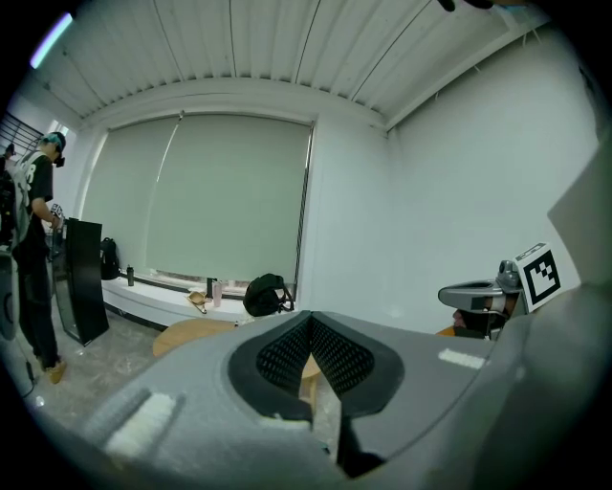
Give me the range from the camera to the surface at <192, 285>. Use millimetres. Around 1379 mm.
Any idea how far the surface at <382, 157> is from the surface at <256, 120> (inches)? Around 63.3 in.
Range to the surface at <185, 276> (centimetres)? Around 135.8 cm.
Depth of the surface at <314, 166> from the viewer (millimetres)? Around 1322 mm.
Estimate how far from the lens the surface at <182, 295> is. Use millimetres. Around 1186 mm.
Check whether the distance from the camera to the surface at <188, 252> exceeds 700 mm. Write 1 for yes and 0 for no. 1
